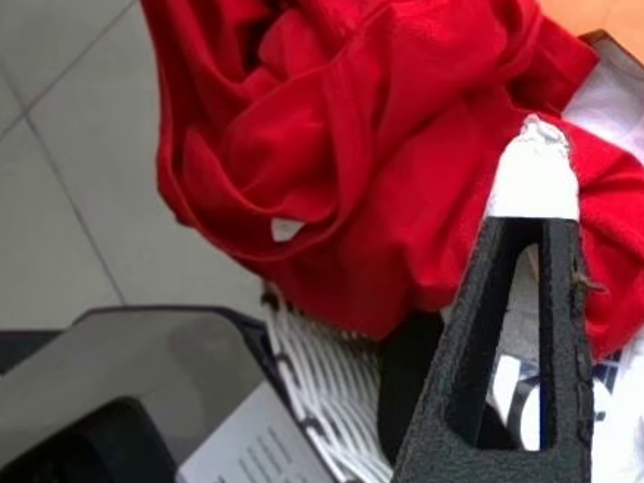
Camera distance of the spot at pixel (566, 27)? Around 18.6 inches
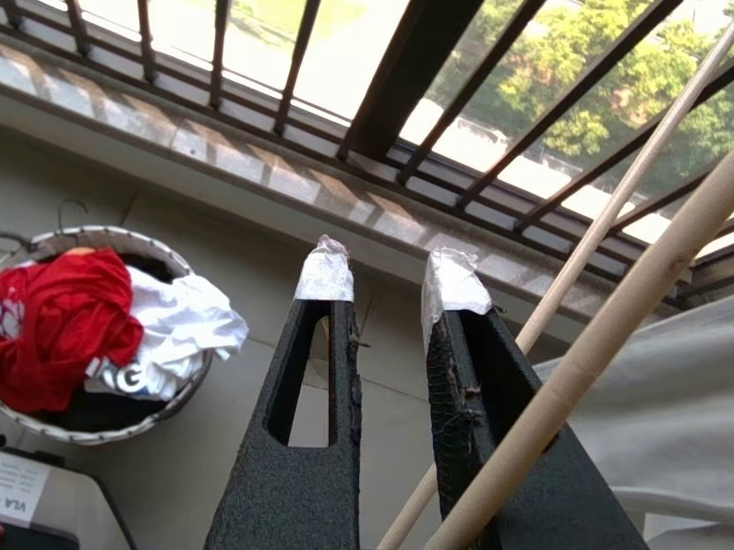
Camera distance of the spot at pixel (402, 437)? Around 52.8 inches
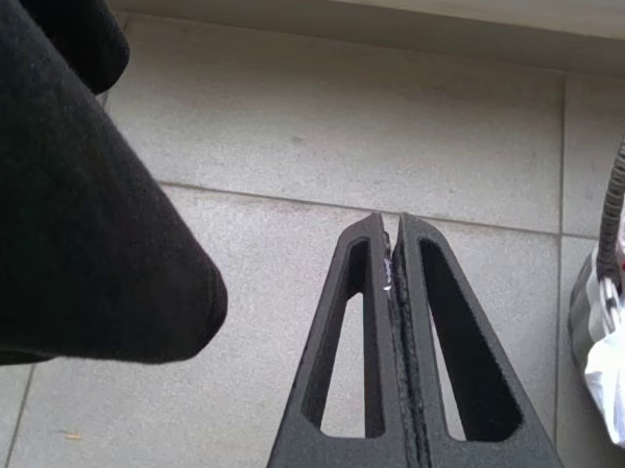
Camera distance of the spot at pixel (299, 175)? Around 33.4 inches
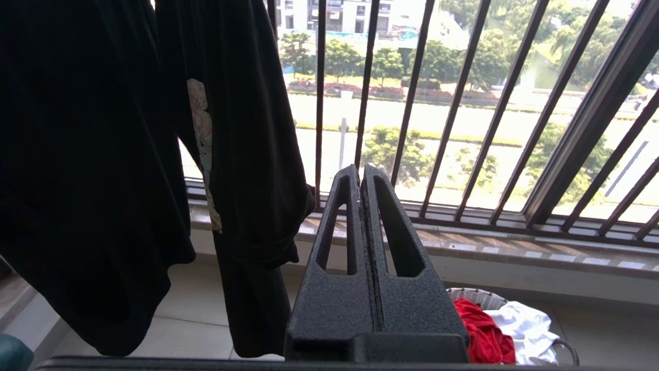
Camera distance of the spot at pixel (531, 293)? Around 50.3 inches
